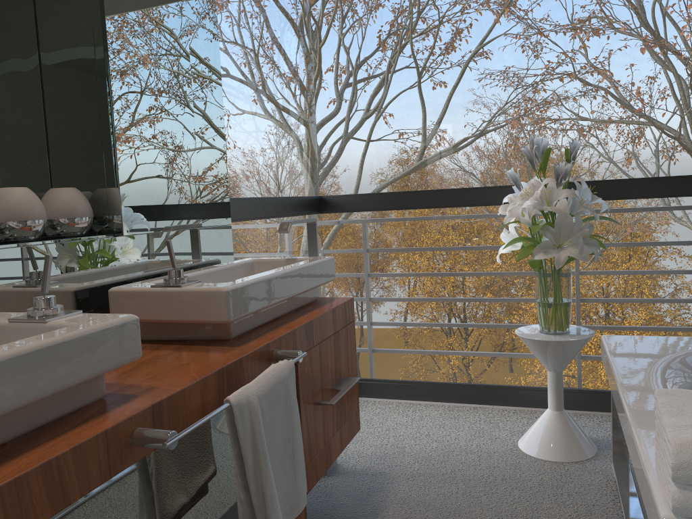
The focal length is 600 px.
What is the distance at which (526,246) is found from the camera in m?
2.27

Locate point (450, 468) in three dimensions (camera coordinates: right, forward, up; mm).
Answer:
(402, 2309, -829)

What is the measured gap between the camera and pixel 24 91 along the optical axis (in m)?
1.64

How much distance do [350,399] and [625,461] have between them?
1.08m

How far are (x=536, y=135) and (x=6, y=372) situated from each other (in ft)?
6.65

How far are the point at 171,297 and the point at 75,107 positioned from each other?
2.09 feet

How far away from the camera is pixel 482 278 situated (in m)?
49.1

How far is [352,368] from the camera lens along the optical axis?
6.85 ft

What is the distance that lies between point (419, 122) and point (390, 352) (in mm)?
3217

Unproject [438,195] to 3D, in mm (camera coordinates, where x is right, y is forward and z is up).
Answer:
(459, 2961, 286)

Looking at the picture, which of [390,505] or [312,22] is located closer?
[390,505]

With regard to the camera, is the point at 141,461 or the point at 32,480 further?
the point at 141,461

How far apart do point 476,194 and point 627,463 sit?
1.33 metres

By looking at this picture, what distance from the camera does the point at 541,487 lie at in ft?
6.97

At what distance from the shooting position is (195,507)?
1257mm

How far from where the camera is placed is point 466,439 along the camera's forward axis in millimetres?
2577

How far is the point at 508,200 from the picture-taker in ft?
7.84

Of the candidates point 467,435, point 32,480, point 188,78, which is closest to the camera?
point 32,480

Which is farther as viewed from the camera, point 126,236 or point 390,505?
point 390,505

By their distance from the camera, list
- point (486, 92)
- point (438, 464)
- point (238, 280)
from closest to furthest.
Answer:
point (238, 280)
point (438, 464)
point (486, 92)

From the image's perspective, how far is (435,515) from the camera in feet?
6.47

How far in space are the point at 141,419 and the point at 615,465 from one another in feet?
6.13

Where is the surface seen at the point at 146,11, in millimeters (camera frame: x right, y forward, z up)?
(-587, 1768, 715)
